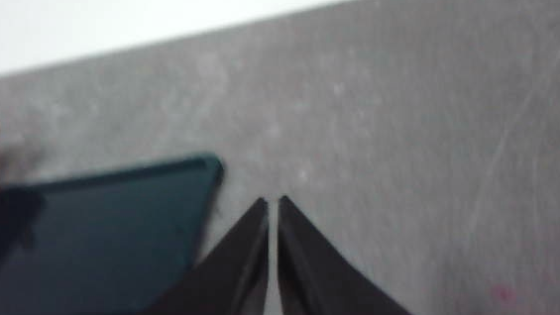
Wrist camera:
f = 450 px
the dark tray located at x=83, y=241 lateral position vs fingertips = left by 0.154 m
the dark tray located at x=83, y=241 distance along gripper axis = 0.200 m
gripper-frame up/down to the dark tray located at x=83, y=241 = down by 0.166 m
